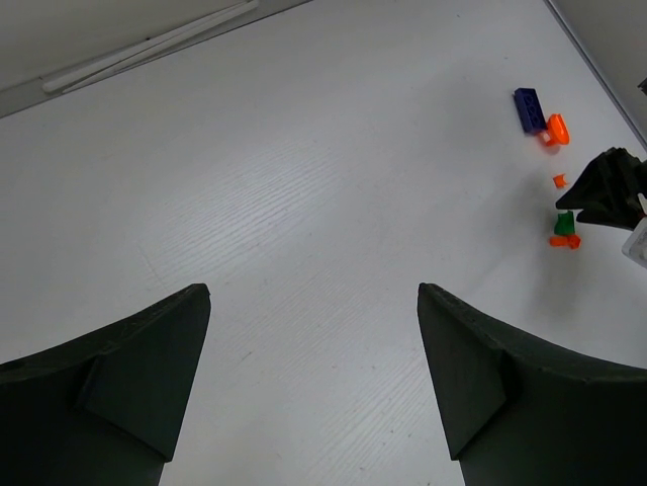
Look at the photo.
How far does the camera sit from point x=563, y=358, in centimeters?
7.6 cm
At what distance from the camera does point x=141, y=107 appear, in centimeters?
35.6 cm
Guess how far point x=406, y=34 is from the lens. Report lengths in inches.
19.7 in
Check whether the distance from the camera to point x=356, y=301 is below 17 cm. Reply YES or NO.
NO
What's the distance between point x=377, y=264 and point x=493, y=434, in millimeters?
328 mm
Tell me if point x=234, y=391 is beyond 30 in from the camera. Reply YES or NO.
NO
